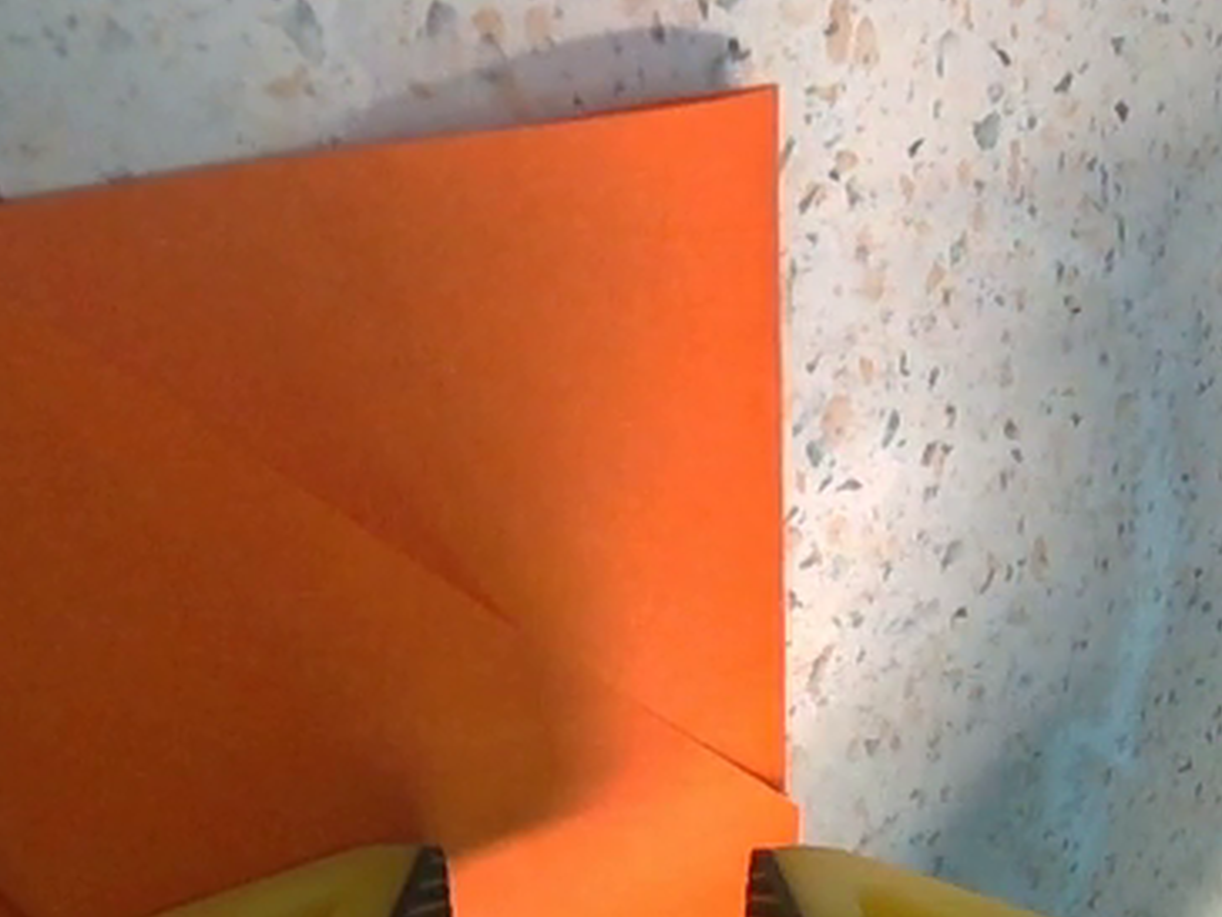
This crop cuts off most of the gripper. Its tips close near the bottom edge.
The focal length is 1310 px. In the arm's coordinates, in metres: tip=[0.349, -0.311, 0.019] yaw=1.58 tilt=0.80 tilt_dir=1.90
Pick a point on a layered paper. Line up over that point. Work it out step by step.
Layered paper: at (340, 458)
Where the gripper would land: (518, 857)
Error right in the image ≈ -0.015 m
Error up in the image ≈ 0.034 m
Image right, in the arm's axes = (cos(yaw), sin(yaw)) = (cos(1.58), sin(1.58)) = (-0.009, 1.000)
Image up, in the arm's axes = (-sin(yaw), cos(yaw)) = (-1.000, -0.009)
Move = error right * image right + error up * image up = -0.015 * (-0.009, 1.000) + 0.034 * (-1.000, -0.009) = (-0.034, -0.015) m
Goal = tip + move = (0.349, -0.311) + (-0.034, -0.015) = (0.315, -0.326) m
Length of the move = sqrt((-0.034)^2 + (-0.015)^2) = 0.037 m
Lined up before moving (within 0.02 m)? 0.037 >= 0.02, so no
